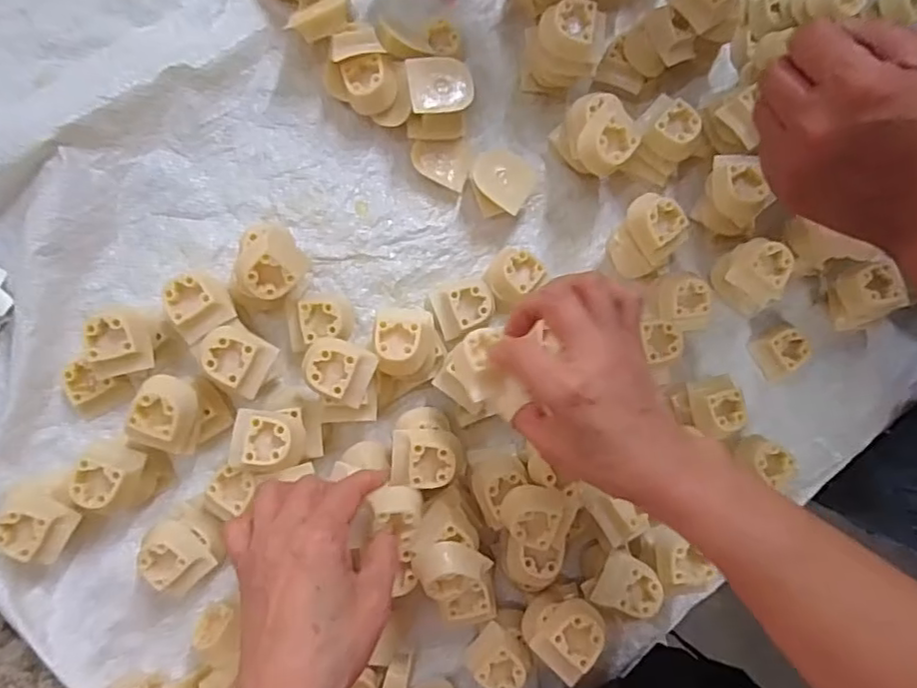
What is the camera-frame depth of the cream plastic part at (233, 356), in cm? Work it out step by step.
Opposite edges: (201, 340), (265, 381)
Actual size parallel to the image plane ≈ 5.0 cm
Apparent size = √((265 - 201)² + (381 - 340)²) = 76 px
Focal length ≈ 600 px
Depth = focal length · actual size / apparent size = 600 · 5.0 / 76 = 39.5 cm
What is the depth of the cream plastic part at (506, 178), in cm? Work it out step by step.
Opposite edges: (475, 158), (528, 198)
Actual size parallel to the image plane ≈ 5.2 cm
Apparent size = √((528 - 475)² + (198 - 158)²) = 66 px
Depth = focal length · actual size / apparent size = 600 · 5.2 / 66 = 47.3 cm
